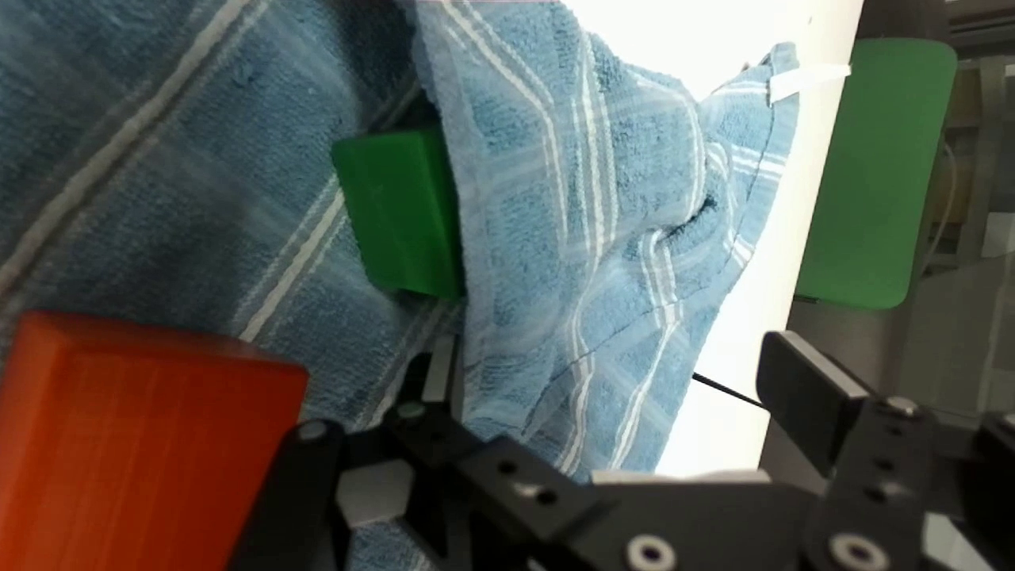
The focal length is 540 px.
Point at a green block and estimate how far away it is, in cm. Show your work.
Pixel: (392, 167)
Opposite edges: (386, 134), (415, 291)
Size in pixels = √((415 - 386)² + (291 - 134)²) = 160 px
Real size ≈ 5.0 cm
Distance from the camera = focal length × real size / size in pixels = 540 × 5.0 / 160 = 16.9 cm
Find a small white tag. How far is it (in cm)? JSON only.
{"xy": [802, 78], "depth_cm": 32.6}
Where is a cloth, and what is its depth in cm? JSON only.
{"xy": [181, 101], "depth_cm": 14.6}
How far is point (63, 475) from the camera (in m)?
0.099
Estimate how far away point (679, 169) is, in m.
0.230
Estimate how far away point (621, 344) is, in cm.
30.8
